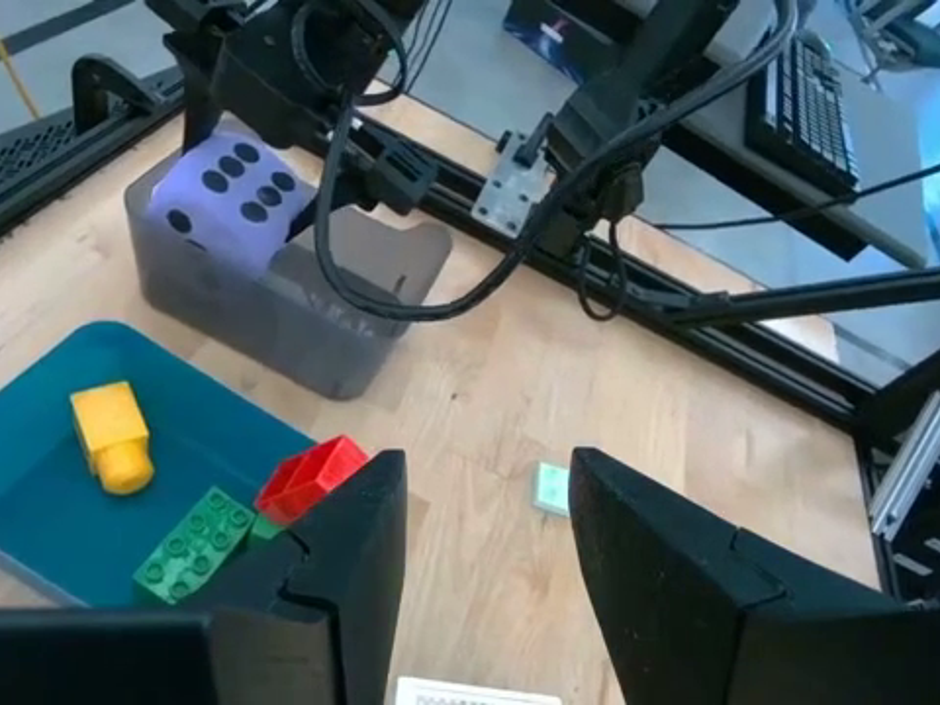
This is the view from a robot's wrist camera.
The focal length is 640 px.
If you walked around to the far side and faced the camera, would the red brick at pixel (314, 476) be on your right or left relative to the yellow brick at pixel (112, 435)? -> Left
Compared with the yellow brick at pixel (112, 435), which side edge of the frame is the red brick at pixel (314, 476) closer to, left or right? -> Right
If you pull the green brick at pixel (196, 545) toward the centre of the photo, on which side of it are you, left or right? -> Right
